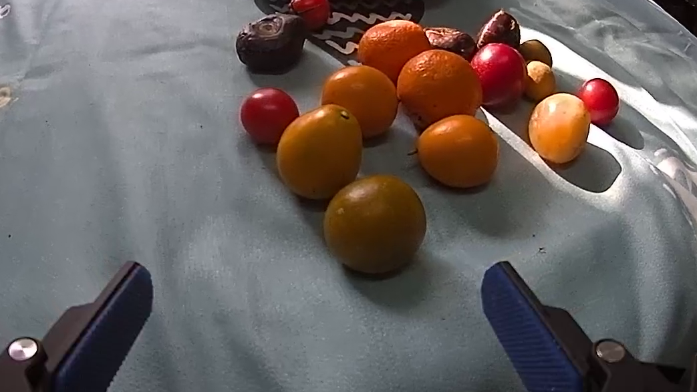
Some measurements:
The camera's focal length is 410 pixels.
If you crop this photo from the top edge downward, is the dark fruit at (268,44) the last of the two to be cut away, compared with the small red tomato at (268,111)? no
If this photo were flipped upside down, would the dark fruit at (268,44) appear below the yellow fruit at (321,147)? yes
